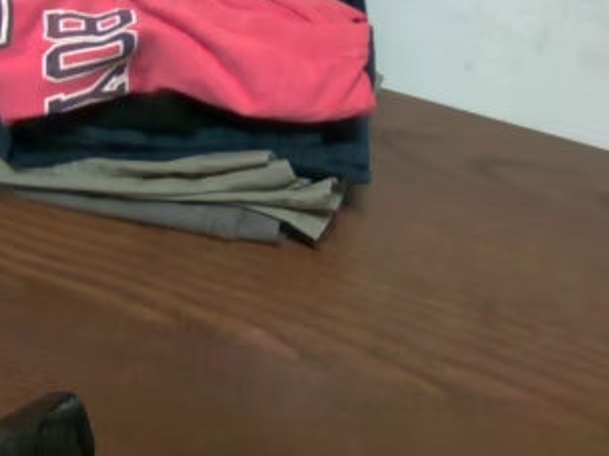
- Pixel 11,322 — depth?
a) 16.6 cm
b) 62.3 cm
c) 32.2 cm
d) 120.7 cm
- c
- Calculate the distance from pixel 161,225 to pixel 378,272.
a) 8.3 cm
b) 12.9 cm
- b
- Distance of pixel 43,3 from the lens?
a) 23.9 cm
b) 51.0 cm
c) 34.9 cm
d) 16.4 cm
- c
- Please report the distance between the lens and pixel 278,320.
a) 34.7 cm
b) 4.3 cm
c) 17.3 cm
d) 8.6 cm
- a
